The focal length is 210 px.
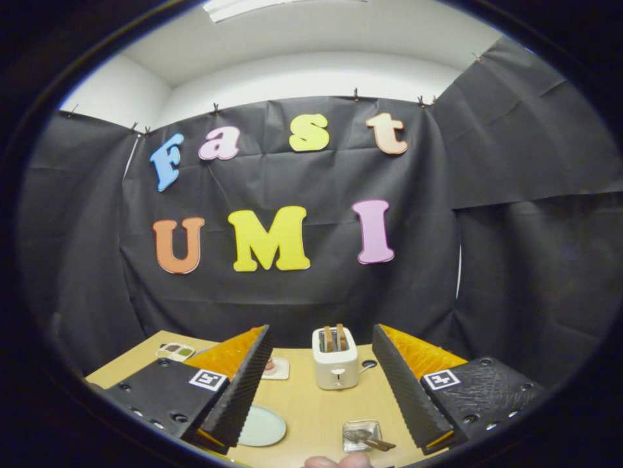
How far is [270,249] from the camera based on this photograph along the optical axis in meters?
0.89

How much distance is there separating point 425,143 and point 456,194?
12.68 inches

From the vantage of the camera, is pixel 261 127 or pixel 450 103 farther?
pixel 261 127

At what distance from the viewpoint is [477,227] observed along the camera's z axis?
0.62 m

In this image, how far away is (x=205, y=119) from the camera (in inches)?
37.20

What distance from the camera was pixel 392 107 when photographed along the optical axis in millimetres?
852

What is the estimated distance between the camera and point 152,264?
0.88 metres

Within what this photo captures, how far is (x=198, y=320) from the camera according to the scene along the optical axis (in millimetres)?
856

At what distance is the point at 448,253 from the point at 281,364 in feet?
2.77

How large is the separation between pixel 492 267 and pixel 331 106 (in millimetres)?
1125

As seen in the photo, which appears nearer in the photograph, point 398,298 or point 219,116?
point 398,298

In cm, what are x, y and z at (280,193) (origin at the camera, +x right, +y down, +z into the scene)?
(-14.0, -20.5, 90.4)

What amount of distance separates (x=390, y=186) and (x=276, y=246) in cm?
57.4

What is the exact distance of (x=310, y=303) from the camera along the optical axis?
85.7cm

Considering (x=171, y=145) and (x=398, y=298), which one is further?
(x=171, y=145)

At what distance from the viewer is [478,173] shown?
57.0 centimetres

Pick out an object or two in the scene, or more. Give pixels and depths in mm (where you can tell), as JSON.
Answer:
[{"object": "white two-slot toaster", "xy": [335, 364], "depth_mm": 429}, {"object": "small square wire cutlery holder", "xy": [361, 435]}, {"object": "light wooden desk", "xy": [319, 409]}, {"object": "pale green round plate", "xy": [260, 426]}]

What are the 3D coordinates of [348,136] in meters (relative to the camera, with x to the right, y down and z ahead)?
(0.167, -0.534, 0.889)
